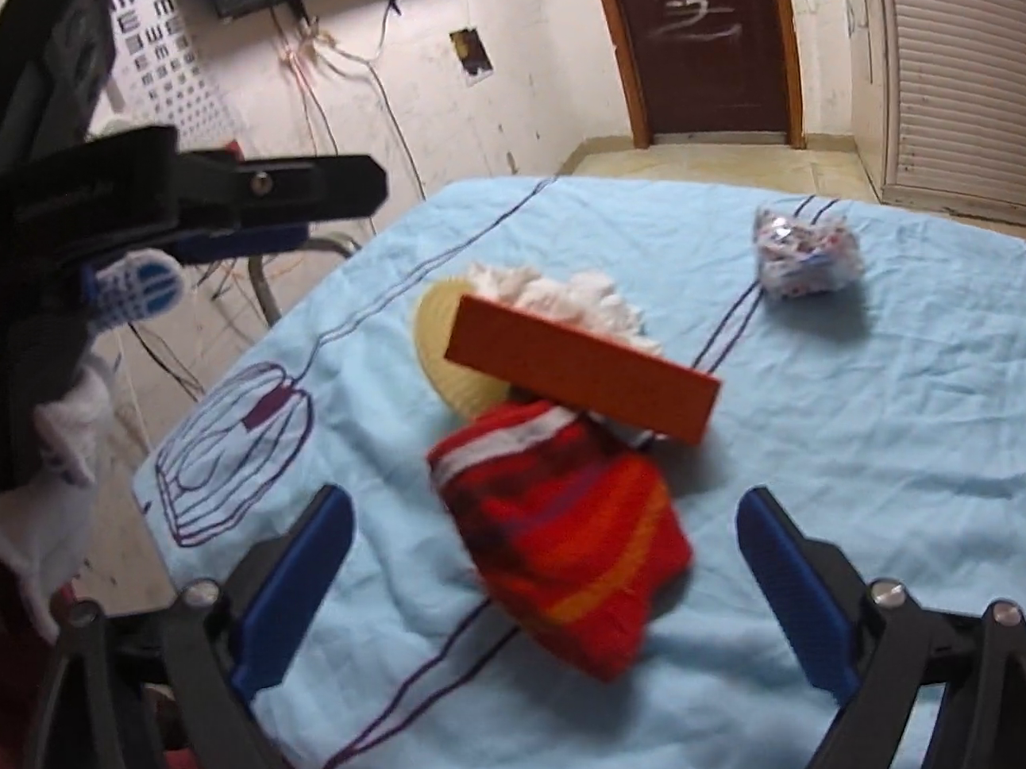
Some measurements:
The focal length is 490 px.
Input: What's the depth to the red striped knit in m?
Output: roughly 0.125 m
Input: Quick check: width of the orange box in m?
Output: roughly 0.025 m
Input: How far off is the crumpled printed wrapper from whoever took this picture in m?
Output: roughly 0.200 m
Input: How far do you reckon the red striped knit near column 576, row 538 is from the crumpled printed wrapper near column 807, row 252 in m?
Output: roughly 0.168 m
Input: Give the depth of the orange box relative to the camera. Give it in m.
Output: roughly 0.156 m
